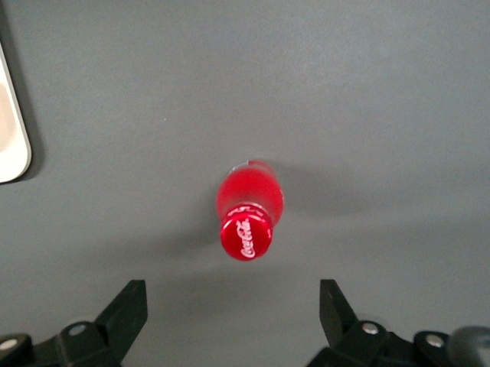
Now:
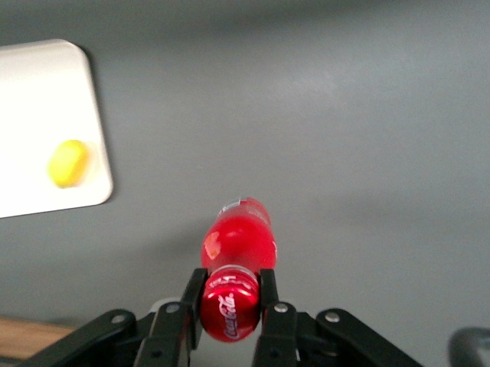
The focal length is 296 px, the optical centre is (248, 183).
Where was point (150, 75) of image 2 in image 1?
out of view
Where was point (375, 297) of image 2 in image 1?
[437, 314]
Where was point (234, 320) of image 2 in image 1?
moved
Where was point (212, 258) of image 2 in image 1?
moved
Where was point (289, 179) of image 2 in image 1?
[302, 133]
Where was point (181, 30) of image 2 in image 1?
out of view
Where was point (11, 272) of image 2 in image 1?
out of view
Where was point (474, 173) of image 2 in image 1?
out of view
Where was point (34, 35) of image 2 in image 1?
out of view
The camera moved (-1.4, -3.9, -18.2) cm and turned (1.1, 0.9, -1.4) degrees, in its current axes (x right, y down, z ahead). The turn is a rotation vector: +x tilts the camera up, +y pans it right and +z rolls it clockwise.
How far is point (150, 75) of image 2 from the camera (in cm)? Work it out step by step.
In image 1: out of view, so can't triangulate
Depth ≈ 47.3 cm
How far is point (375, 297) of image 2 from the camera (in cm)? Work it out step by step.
In image 1: (437, 314)
Lens distortion: small
Corrected for the turn = (437, 314) rotated by (-1.1, -0.9, 1.4) degrees = (429, 324)
Disparity in x = 429 - 375 = 54 px
Pixels from centre = 429 - 248 = 181 px
Depth = (focal length × move right - pixels from centre × move ahead) / disparity = (296 × (-1.4) - 181 × (-18.2)) / 54 = (-414.4 - (-3294.2)) / 54 = 2879.8 / 54 = 53.3 cm
